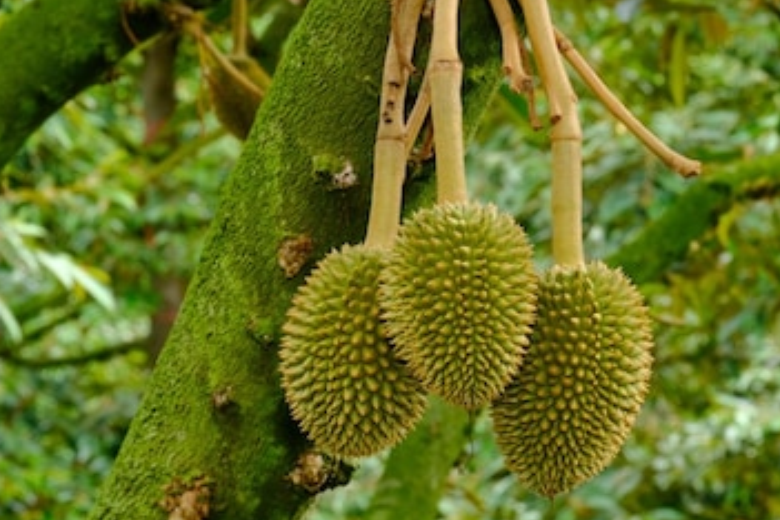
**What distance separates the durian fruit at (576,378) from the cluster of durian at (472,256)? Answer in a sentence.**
The estimated distance from the cluster of durian at (472,256) to the durian fruit at (576,378) is 0.10 m.

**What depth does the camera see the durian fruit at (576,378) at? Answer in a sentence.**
The scene depth at the durian fruit at (576,378) is 1.21 m.

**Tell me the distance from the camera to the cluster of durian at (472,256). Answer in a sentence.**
The z-distance from the camera to the cluster of durian at (472,256) is 1.16 m.

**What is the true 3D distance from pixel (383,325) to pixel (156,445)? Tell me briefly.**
Pixel (383,325) and pixel (156,445) sit about 0.16 m from each other.

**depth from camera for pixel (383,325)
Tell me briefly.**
The photo places pixel (383,325) at a depth of 1.18 m.

